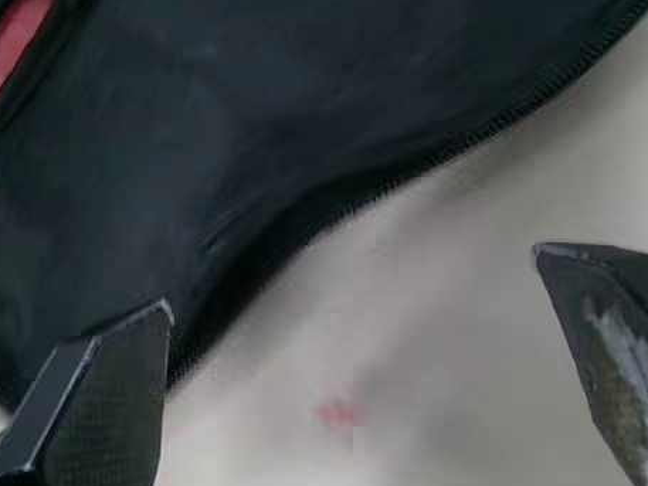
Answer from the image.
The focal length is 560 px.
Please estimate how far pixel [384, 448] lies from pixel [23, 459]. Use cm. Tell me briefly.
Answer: Looks like 8.7 cm.
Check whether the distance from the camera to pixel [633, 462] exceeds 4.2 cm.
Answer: yes
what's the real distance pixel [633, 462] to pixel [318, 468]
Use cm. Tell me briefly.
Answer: Roughly 7.3 cm.
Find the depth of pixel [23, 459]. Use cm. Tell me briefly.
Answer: Somewhere near 5.8 cm.
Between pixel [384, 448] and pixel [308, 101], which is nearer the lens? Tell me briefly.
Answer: Pixel [384, 448] is closer to the camera.
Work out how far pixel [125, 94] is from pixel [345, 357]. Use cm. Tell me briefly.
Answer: That's roughly 11.2 cm.
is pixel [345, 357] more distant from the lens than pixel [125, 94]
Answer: no
